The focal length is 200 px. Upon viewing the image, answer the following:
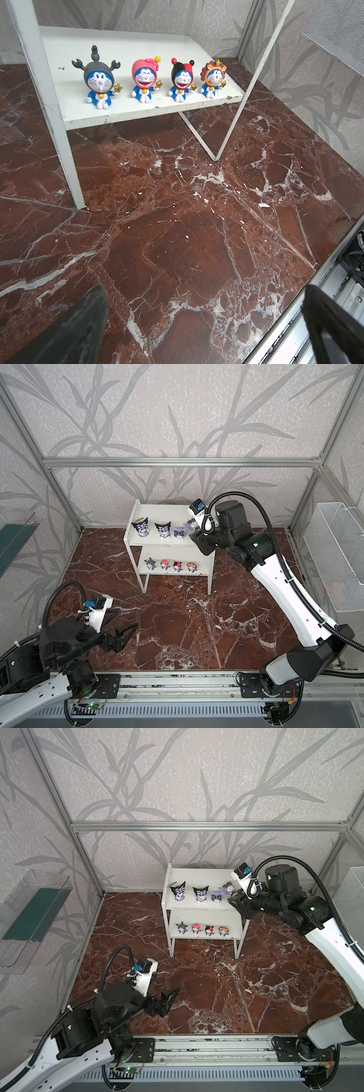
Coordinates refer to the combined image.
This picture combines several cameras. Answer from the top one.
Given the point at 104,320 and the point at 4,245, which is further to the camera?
the point at 4,245

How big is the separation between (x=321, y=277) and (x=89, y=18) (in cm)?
78.3

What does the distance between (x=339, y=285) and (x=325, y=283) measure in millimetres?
34

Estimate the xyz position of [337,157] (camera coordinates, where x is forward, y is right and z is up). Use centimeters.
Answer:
(59.8, 49.7, 7.3)

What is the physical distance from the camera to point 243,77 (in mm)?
754

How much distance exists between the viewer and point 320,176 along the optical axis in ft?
1.726

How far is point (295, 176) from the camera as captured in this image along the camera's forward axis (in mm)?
506

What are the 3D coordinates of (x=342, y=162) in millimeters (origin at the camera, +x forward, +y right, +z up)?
(588, 508, 57)

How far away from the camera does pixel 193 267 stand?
1.085 feet

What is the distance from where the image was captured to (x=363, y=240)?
40.0cm

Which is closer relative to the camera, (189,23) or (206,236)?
(206,236)

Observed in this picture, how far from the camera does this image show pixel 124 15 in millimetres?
589

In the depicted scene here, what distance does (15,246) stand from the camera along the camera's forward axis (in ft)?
1.003

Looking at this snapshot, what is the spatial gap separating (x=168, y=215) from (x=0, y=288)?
0.751 ft

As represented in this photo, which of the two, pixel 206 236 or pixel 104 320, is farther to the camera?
pixel 206 236

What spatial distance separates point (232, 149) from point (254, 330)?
1.187 ft

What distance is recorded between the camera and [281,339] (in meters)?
0.294
